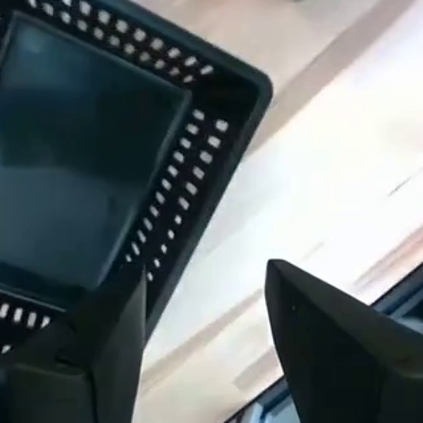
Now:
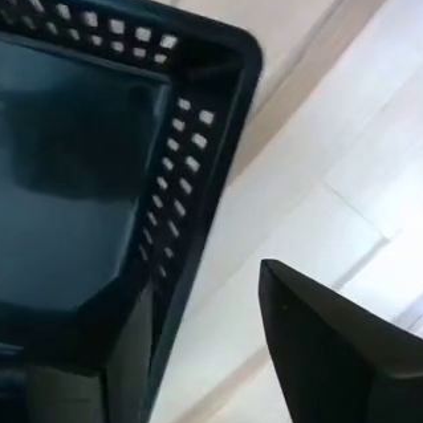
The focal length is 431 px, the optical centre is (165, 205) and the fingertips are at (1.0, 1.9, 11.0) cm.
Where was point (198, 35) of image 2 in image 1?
[232, 70]
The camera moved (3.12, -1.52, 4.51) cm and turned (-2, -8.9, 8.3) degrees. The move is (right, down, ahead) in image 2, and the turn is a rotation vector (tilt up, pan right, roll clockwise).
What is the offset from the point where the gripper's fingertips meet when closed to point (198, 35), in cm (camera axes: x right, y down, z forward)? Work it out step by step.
In image 1: (232, 70)
Lens distortion: small
With the camera's turn undone = (232, 70) rotated by (2, 8.9, -8.3) degrees = (281, 35)
Disparity in x = 281 - 198 = 83 px
Pixels from centre = 281 - 165 = 116 px
Depth = (focal length * move right - pixels from centre * move ahead) / disparity = (431 * 3.12 - 116 * 4.51) / 83 = (1344.72 - 523.16) / 83 = 821.56 / 83 = 9.9 cm
Right of the camera = (x - centre x) * depth / focal length = (198 - 165) * 9.9 / 431 = 0.8 cm
Down from the camera = (y - centre y) * depth / focal length = (35 - 205) * 9.9 / 431 = -3.9 cm
From the fingertips = (right, down, depth) - fingertips = (0.8, -3.9, 9.9) - (1.0, 1.9, 11.0) = (-0.2, -5.8, -1.1) cm
Between the fingers? no
